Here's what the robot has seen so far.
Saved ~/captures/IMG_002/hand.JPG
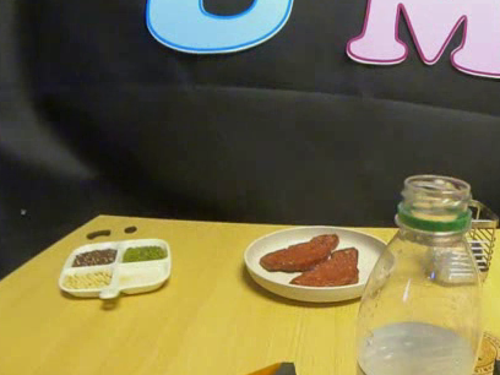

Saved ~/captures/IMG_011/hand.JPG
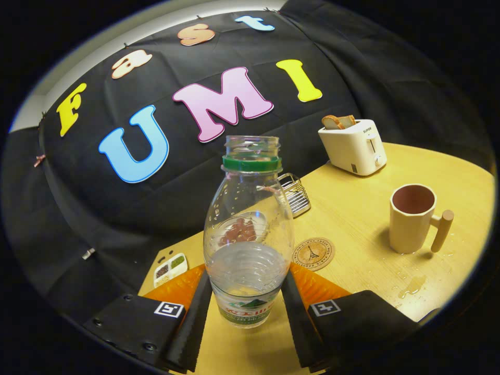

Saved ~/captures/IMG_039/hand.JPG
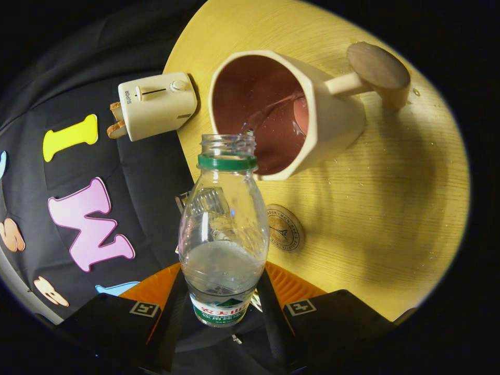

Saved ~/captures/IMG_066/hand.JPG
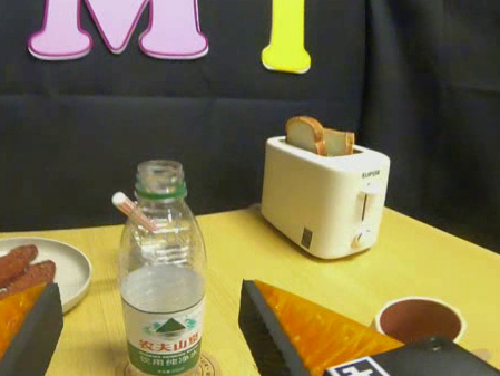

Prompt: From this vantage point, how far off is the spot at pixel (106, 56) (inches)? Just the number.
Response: 23.7

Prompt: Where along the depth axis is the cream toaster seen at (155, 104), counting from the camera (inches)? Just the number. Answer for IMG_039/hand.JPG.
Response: 10.7

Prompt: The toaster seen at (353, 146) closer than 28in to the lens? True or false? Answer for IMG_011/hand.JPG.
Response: true

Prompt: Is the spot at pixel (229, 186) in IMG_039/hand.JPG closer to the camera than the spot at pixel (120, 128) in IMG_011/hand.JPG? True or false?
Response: true

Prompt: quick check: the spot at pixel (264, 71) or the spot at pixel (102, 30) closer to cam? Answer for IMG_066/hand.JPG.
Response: spot at pixel (102, 30)

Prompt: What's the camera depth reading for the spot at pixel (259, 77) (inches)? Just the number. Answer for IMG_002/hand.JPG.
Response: 29.8

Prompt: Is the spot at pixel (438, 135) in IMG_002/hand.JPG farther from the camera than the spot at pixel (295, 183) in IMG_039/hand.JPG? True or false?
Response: true

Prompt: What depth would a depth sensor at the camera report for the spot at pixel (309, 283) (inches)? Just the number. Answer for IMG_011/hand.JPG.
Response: 3.7

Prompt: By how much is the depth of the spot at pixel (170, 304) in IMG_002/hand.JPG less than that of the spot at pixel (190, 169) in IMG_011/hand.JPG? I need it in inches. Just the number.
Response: 8.3

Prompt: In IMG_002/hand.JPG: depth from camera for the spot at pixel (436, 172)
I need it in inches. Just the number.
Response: 29.5

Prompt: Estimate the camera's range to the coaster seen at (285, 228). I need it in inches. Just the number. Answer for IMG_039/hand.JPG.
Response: 10.4

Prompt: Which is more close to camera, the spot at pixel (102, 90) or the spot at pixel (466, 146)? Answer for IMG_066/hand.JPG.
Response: spot at pixel (102, 90)

